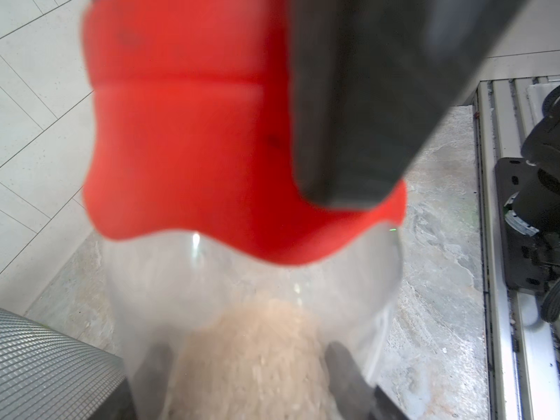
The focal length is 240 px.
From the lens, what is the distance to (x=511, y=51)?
1.618 ft

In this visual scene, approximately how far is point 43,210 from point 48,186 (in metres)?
0.049

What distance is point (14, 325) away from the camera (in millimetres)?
102

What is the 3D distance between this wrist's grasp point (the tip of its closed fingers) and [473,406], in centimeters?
28.3

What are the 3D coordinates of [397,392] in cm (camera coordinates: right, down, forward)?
(12.2, 18.0, 25.8)

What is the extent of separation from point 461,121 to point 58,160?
80.7 centimetres

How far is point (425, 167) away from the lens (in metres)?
0.437

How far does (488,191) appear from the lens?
386 mm

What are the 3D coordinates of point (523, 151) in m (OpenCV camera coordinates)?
(0.321, -0.072, 0.366)

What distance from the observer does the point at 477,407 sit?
0.249 metres

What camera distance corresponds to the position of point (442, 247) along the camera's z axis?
1.144 feet

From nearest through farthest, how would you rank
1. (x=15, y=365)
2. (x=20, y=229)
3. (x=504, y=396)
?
(x=15, y=365), (x=504, y=396), (x=20, y=229)

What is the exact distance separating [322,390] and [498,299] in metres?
0.351

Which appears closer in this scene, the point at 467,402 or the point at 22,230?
the point at 467,402

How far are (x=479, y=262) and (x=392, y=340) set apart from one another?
150mm

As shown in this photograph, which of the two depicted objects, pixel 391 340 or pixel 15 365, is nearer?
pixel 15 365

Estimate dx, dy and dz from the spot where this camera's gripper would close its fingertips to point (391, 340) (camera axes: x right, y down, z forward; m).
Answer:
(0.141, 0.089, 0.196)

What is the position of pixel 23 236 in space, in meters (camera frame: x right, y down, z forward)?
(-0.519, 0.049, 0.405)

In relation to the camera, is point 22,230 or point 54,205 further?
point 54,205

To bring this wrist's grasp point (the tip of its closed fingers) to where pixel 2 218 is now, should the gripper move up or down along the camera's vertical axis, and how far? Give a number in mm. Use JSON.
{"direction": "up", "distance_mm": 40}

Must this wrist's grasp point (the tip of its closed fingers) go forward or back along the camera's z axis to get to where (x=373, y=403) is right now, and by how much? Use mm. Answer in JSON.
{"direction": "back", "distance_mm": 27}

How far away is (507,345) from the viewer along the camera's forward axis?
0.275 m

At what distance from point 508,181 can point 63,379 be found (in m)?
0.522

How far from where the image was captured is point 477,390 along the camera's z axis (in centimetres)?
25.7

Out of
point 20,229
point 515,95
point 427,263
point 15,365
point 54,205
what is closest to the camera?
point 15,365

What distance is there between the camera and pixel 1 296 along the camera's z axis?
1.262 feet

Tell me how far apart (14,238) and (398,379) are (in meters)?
0.674
